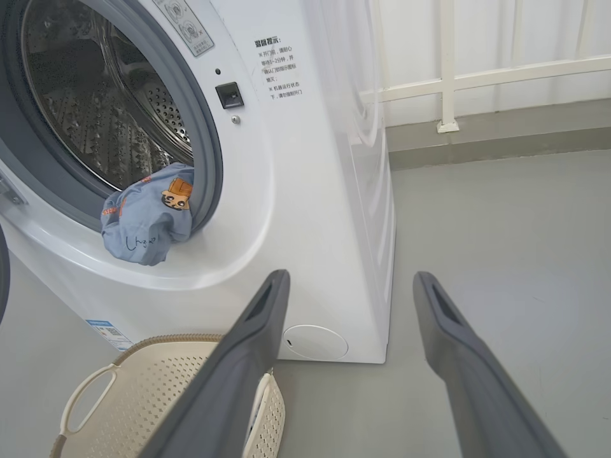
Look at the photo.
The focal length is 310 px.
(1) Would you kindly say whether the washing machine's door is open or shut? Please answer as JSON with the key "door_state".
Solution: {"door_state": "open"}
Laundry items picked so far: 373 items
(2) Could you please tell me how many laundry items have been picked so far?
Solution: So far, 373 laundry items have been picked.
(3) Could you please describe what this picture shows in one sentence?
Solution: A gripper's two grey fingers reach toward a white front-loading washing machine with a blue garment hanging out of its opening, beside a beige basket on a grey floor.
(4) Which is the far one, the white railing near (506, 70) or the spot at (352, 23)?
Solution: The white railing near (506, 70)
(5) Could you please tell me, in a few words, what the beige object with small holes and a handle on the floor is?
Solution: A laundry basket
